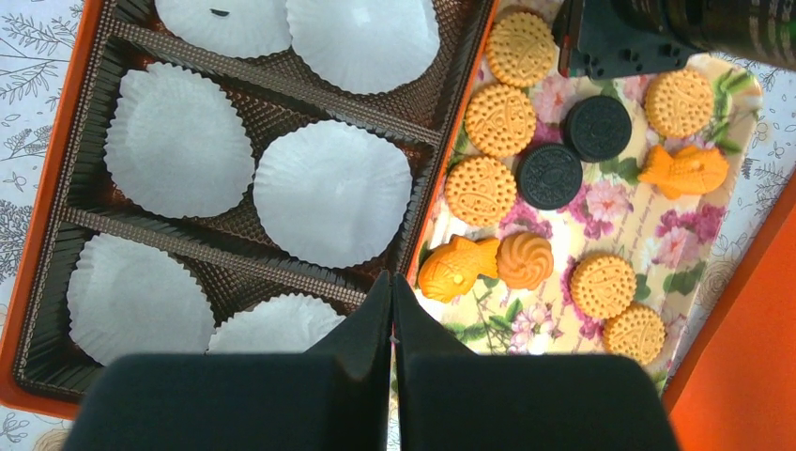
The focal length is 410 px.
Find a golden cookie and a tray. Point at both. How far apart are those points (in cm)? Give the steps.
Golden cookie: at (501, 115), depth ≈ 26.9 cm
Tray: at (283, 99), depth ≈ 24.0 cm
Gap across the image ≈ 13.8 cm
Depth gap = 26.9 − 24.0 = 2.9 cm
Distance = √(gap across the image² + depth gap²) = √(13.8² + 2.9²) = 14.1 cm
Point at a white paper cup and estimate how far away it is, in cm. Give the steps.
Pixel: (332, 178)
Edge pixels: (257, 169), (402, 218)
Apparent span = √((402 − 257)² + (218 − 169)²) = 153 px
True span ≈ 9.9 cm
Distance = focal length × true span / apparent span = 410 × 9.9 / 153 = 26.5 cm
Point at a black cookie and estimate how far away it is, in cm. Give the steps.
Pixel: (551, 169)
Edge pixels: (526, 200), (573, 152)
Apparent span = √((573 − 526)² + (200 − 152)²) = 67 px
True span ≈ 4.7 cm
Distance = focal length × true span / apparent span = 410 × 4.7 / 67 = 28.8 cm
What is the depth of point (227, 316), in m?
0.27
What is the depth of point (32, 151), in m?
0.26
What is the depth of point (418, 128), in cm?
24.3
